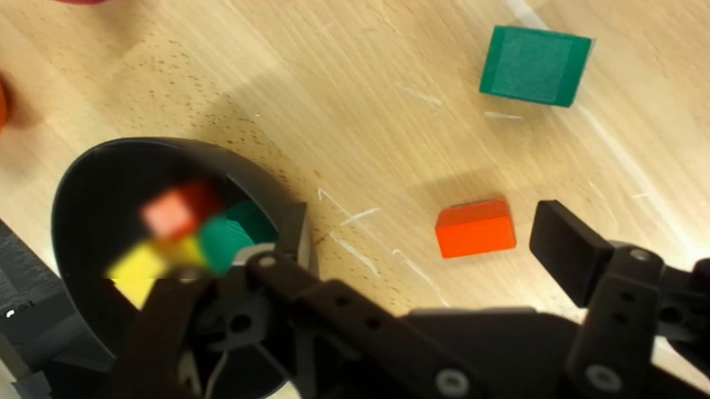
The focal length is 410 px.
Along the camera's viewing axis, the surface at x=126, y=17 is twenty-six centimetres out.
Of the two, the surface at x=110, y=198 and the surface at x=563, y=234, the farther is the surface at x=110, y=198.
Given the surface at x=369, y=280 and the surface at x=658, y=71, the farther one from the lens is the surface at x=369, y=280.
The range from the camera to the surface at x=95, y=52 is twenty-seven centimetres.
The estimated distance from the surface at x=110, y=198 to the surface at x=95, y=52 is ten centimetres.
The surface at x=287, y=127 appears at a camera distance of twenty-five centimetres.
Between the surface at x=287, y=127 and the surface at x=369, y=280, the distance is eleven centimetres.
